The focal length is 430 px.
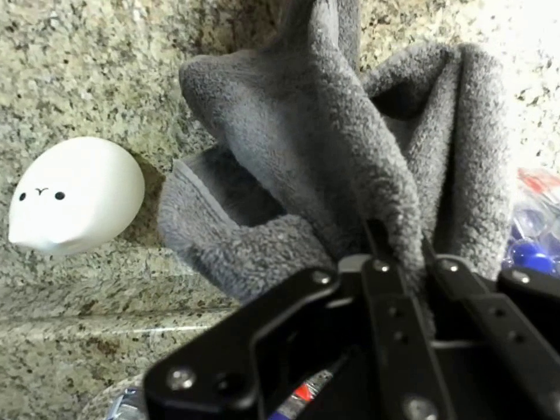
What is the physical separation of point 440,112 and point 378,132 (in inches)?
1.41

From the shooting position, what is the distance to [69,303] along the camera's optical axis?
608 mm

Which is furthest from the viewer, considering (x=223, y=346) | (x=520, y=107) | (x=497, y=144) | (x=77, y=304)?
(x=77, y=304)

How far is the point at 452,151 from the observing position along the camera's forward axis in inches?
6.63

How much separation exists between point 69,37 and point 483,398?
53.8 centimetres

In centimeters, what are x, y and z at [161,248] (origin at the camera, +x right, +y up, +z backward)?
(-16.4, -5.3, -61.4)

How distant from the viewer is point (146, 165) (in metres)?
0.555

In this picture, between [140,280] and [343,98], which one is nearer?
[343,98]

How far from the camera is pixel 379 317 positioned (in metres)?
0.096

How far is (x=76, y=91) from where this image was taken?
517 millimetres

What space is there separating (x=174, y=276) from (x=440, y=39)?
1.535 ft

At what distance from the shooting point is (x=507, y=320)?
0.092 metres

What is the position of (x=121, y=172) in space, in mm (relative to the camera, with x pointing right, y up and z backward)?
(-180, 43, -507)

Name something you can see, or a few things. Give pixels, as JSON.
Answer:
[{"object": "towel", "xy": [291, 134]}]

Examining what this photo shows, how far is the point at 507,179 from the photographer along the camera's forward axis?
0.498 ft

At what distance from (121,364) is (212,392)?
0.534 m

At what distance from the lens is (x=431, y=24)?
0.454 metres

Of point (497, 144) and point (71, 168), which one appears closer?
point (497, 144)
